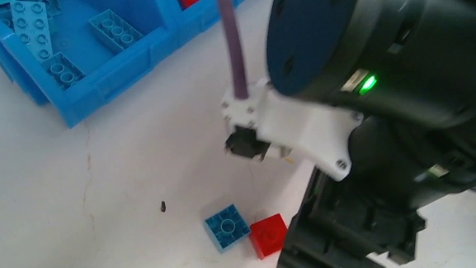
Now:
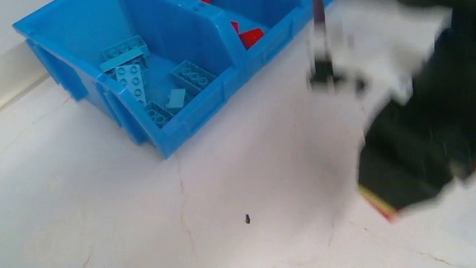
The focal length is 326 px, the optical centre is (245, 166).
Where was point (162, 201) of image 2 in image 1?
[63, 178]
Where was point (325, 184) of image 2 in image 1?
[252, 175]
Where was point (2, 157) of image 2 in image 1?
out of view
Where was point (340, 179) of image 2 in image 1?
[269, 170]
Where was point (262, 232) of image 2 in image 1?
[178, 223]
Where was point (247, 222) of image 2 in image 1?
[162, 211]
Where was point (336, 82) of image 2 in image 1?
moved
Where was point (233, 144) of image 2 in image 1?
[156, 118]
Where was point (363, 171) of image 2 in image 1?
moved
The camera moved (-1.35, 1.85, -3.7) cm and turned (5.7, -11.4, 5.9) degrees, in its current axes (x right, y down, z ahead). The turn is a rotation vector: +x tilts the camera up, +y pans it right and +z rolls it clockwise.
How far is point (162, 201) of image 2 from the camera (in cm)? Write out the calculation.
Same point in image 1: (63, 178)
Lens distortion: small
With the camera's turn undone = (63, 178) rotated by (-5.7, 11.4, -5.9) degrees = (143, 223)
Parallax in y = 223 - 201 = 22 px
Pixels from centre = 223 - 166 = 57 px
Depth = (focal length * move down - pixels from centre * move ahead) / parallax = (326 * 1.85 - 57 * (-3.7)) / 22 = (603.1 - (-210.9)) / 22 = 814 / 22 = 37.0 cm
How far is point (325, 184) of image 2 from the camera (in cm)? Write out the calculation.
Same point in image 1: (252, 175)
Lens distortion: small
With the camera's turn undone = (252, 175) rotated by (-5.7, 11.4, -5.9) degrees = (321, 204)
Parallax in y = 204 - 184 = 20 px
Pixels from centre = 204 - 166 = 38 px
Depth = (focal length * move down - pixels from centre * move ahead) / parallax = (326 * 1.85 - 38 * (-3.7)) / 20 = (603.1 - (-140.6)) / 20 = 743.7 / 20 = 37.2 cm
